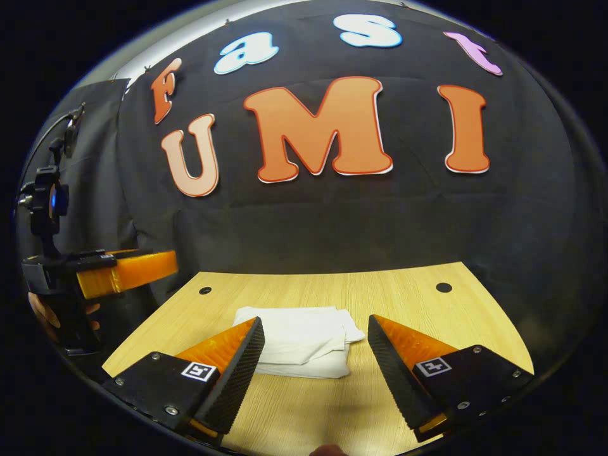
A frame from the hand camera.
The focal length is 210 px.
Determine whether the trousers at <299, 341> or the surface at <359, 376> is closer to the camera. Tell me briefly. The surface at <359, 376>, it seems.
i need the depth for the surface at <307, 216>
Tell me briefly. Close to 0.561 meters.
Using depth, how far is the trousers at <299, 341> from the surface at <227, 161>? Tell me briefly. ~0.552 meters
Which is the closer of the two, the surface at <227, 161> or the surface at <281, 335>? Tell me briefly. The surface at <281, 335> is the nearer one.
